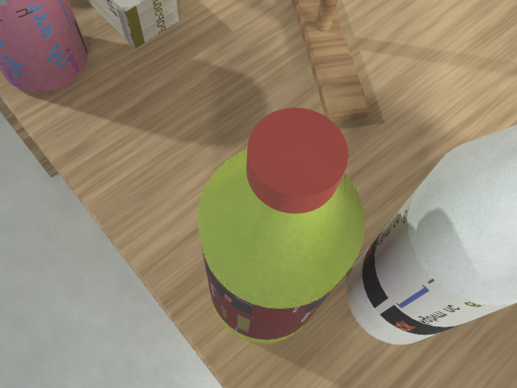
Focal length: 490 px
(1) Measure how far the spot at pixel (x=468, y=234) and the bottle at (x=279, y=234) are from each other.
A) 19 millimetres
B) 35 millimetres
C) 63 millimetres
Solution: C
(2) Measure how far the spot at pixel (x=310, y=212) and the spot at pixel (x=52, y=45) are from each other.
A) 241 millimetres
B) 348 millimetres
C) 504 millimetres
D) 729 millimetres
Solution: A
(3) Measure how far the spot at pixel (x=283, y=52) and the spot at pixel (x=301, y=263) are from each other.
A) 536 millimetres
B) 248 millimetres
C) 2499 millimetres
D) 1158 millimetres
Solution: B
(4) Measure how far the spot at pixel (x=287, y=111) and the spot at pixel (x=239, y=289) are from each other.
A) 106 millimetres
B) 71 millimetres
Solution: B
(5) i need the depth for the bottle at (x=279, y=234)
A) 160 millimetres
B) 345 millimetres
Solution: A
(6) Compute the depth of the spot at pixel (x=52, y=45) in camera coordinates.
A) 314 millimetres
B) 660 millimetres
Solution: A
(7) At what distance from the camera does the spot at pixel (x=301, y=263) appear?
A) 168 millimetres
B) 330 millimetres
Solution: A
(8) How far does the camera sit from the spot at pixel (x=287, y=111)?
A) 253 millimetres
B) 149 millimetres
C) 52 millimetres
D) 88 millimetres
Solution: B
